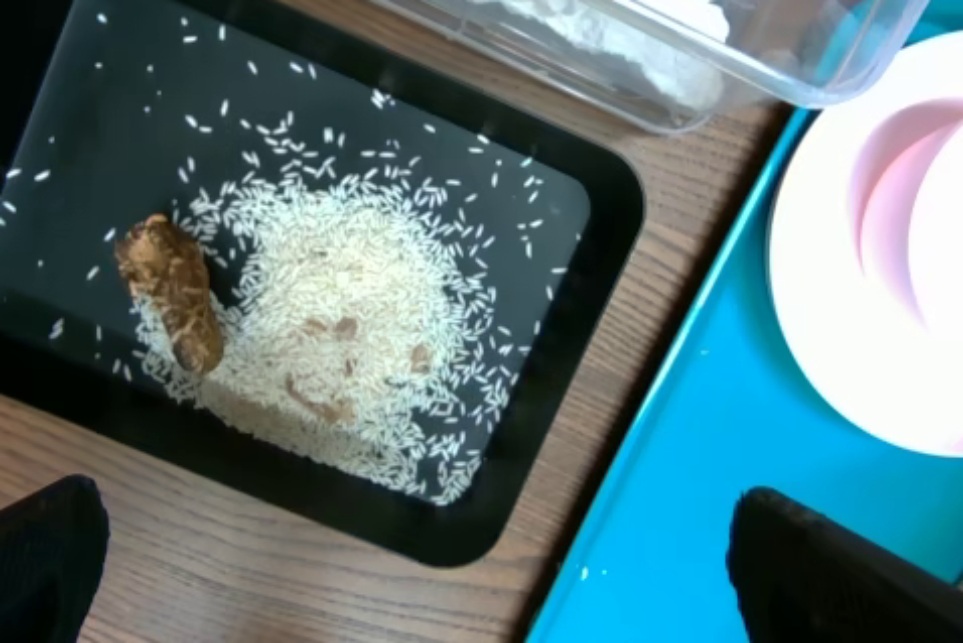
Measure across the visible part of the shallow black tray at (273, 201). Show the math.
Actual span ≈ 19.7 cm
Edges: (168, 461), (342, 33)
Apparent span = √((342 − 168)² + (461 − 33)²) = 462 px
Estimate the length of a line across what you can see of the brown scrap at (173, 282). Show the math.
Actual span ≈ 6.6 cm
Edges: (135, 226), (223, 356)
Apparent span = √((223 − 135)² + (356 − 226)²) = 157 px
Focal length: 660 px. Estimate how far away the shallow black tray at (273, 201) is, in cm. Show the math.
Distance = focal length × actual span ÷ apparent span = 660 × 19.7 ÷ 462 = 28.1 cm
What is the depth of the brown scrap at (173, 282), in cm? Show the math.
Distance = focal length × actual span ÷ apparent span = 660 × 6.6 ÷ 157 = 27.7 cm
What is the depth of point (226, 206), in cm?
29.0
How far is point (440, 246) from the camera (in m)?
0.295
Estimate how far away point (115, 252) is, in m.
0.286
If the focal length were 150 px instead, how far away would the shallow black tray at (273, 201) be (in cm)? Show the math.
Distance = focal length × actual span ÷ apparent span = 150 × 19.7 ÷ 462 = 6.4 cm
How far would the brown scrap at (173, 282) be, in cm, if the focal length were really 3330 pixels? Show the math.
Distance = focal length × actual span ÷ apparent span = 3330 × 6.6 ÷ 157 = 140.0 cm
